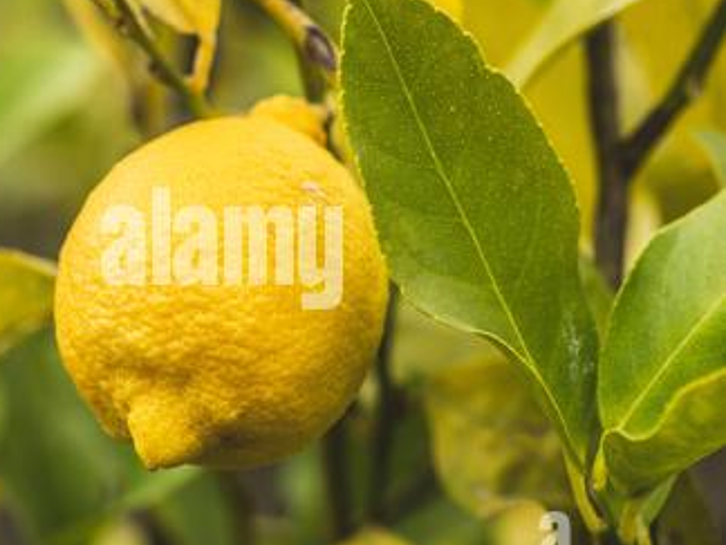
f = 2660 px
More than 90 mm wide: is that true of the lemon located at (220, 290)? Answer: nope
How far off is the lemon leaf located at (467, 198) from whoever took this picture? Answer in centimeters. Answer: around 54.1 cm
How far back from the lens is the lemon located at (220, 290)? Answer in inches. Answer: around 20.8 in
